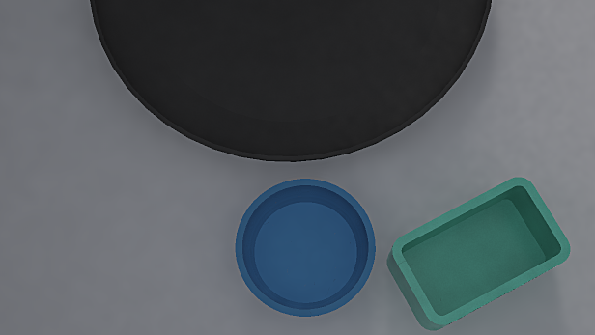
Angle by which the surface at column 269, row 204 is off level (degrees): 72°
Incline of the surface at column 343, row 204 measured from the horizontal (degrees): 73°
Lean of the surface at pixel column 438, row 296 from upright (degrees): 90°
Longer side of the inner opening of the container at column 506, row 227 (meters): 0.08 m
